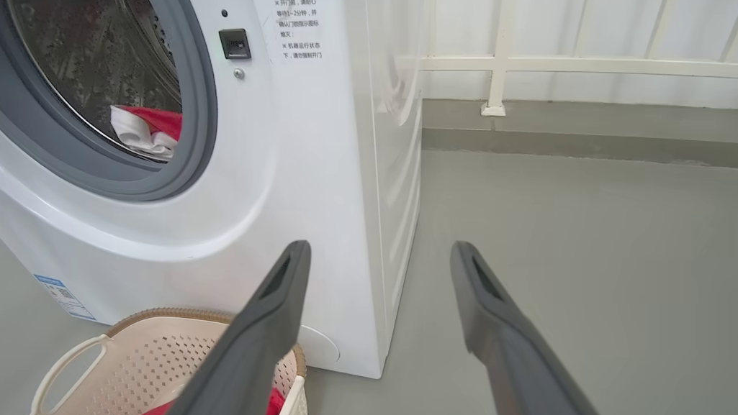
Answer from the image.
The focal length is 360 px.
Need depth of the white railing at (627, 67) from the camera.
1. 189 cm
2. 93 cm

2

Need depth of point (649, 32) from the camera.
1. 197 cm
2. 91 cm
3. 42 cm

2

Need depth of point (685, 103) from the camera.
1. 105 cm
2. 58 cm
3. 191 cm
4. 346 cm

1

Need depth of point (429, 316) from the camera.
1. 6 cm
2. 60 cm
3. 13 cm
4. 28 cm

2

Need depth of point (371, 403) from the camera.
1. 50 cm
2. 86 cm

1

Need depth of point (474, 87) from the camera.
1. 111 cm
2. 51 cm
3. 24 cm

1

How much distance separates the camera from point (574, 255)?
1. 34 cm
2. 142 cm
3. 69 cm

3

